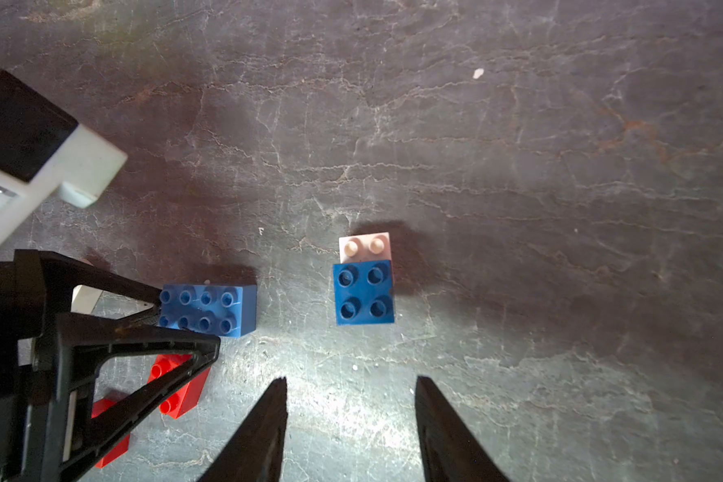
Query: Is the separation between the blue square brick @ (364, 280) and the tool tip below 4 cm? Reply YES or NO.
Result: NO
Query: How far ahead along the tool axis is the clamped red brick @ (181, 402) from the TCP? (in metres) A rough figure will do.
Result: 0.06 m
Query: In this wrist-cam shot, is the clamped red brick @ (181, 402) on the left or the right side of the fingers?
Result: left
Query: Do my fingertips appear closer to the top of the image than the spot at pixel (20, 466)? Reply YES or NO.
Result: YES
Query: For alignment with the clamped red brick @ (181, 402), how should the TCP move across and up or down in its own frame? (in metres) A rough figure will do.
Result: left 0.12 m, down 0.09 m
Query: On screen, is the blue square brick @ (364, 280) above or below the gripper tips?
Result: above
